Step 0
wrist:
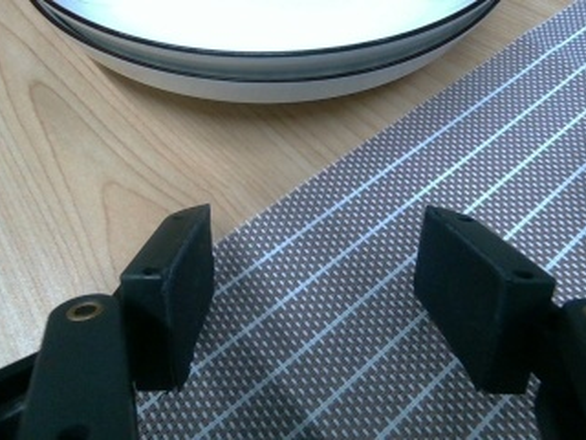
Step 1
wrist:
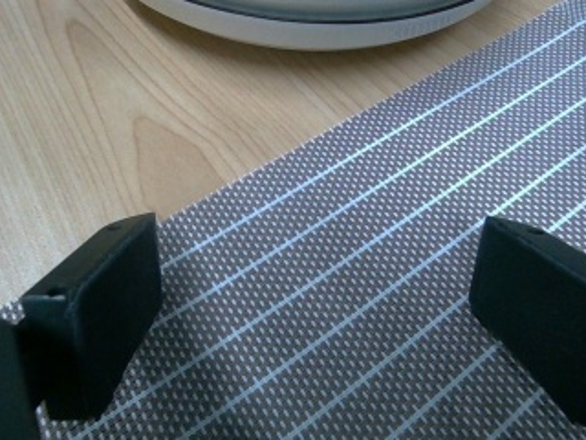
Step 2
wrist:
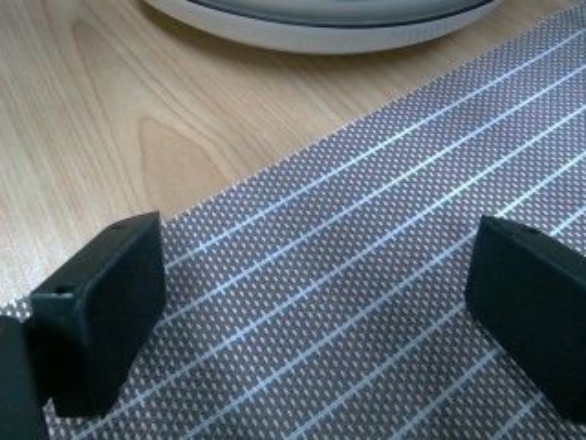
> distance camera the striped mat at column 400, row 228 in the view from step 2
Approximately 4.5in.
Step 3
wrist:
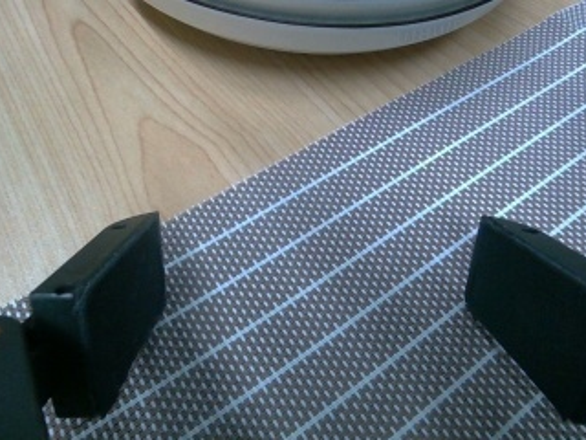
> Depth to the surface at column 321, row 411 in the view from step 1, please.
Approximately 3.5in.
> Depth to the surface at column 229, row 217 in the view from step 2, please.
Approximately 4.4in.
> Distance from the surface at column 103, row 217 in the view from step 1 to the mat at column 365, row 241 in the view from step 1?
Approximately 2.9in.
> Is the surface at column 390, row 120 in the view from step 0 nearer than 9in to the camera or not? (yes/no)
Yes.
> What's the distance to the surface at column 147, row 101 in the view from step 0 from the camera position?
Approximately 5.5in.
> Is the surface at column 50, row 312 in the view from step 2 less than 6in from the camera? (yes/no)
Yes.
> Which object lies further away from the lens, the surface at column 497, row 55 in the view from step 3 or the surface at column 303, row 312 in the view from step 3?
The surface at column 497, row 55 in the view from step 3.
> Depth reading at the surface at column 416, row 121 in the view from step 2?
Approximately 5.3in.
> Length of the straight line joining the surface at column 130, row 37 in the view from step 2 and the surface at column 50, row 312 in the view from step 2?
Approximately 4.8in.
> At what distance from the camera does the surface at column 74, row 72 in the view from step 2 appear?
Approximately 5.4in.
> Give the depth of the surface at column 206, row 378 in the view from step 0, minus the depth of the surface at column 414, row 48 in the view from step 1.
-2.2in.
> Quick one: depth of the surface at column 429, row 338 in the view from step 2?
Approximately 3.9in.
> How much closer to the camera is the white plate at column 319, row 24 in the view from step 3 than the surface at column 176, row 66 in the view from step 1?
1.2in.
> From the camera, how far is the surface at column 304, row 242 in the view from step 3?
Approximately 4.3in.
